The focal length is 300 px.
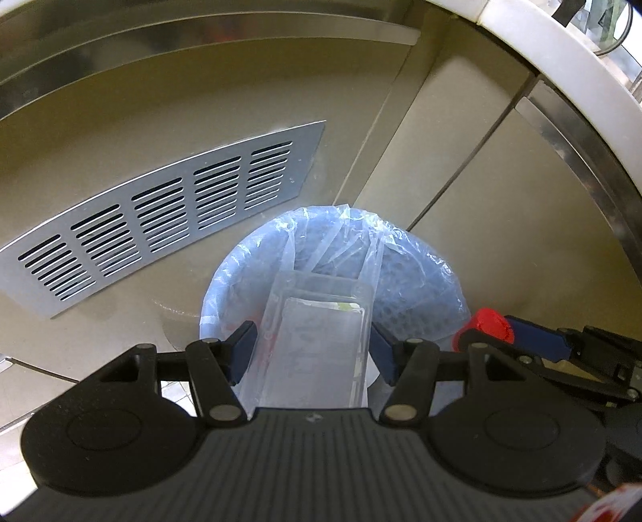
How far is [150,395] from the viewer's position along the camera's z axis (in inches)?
2.44

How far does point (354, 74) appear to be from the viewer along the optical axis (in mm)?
158

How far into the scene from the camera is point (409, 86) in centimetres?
20.4

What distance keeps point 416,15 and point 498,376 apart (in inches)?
8.06

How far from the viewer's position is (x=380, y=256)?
29.5 centimetres

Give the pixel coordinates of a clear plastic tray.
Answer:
(321, 341)

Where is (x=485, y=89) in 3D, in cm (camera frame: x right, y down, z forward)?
(13.1, -12.5, 17.3)

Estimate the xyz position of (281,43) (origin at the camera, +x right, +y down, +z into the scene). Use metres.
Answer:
(-0.014, -0.096, 0.111)

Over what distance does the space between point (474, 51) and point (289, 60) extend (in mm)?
151

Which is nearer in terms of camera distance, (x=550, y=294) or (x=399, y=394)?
(x=399, y=394)

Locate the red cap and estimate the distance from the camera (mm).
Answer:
(487, 325), 152 mm

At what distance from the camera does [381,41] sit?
0.143m

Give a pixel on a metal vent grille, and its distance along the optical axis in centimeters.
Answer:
[160,212], 15.6 centimeters

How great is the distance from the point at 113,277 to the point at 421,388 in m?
0.190

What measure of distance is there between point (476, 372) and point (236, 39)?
0.148m

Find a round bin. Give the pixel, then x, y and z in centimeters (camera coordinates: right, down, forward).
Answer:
(421,276), at (11.1, 2.2, 29.0)

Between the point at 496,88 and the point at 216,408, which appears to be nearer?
the point at 216,408

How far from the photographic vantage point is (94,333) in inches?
7.73

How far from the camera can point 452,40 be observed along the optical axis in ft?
0.557

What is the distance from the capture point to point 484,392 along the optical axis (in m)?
0.061

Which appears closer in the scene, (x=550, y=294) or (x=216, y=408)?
(x=216, y=408)
